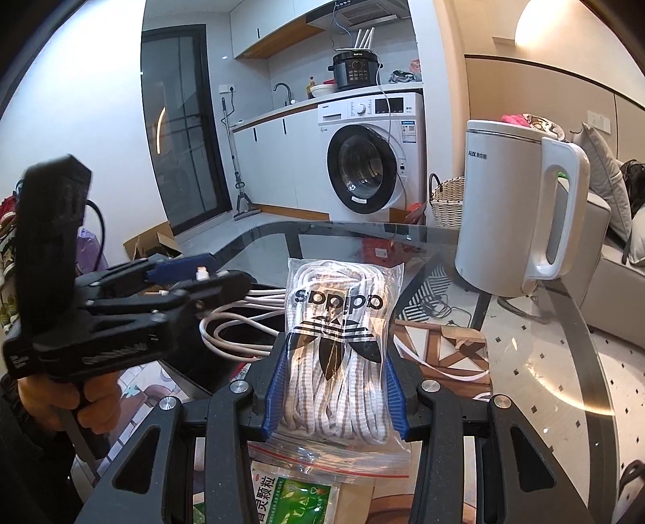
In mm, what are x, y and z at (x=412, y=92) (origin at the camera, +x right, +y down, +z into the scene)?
(361, -873, 869)

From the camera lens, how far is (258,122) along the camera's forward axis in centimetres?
164.9

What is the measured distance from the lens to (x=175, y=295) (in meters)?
0.109

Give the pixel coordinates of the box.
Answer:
(241, 330)

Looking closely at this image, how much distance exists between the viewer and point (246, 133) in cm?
179.0

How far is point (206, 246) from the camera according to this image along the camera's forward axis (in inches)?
68.58

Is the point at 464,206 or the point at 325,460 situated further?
the point at 464,206

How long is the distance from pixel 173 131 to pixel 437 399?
2.416 metres

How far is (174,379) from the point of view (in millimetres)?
174

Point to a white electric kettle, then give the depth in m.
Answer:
(520, 210), 0.220 m

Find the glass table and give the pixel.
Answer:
[564, 362]

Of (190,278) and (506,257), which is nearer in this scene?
(190,278)

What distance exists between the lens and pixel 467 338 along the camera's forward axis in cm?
23.4

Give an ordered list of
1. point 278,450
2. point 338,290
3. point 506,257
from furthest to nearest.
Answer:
point 506,257
point 338,290
point 278,450

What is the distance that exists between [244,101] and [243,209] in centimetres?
112.4

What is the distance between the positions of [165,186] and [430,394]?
7.691 feet

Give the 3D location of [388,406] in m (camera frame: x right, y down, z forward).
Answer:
(0.021, 0.049, 0.085)

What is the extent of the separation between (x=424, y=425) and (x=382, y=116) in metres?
1.237

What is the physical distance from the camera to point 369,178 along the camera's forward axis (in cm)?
131.5

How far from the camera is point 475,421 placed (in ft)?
0.201

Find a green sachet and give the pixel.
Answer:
(294, 500)
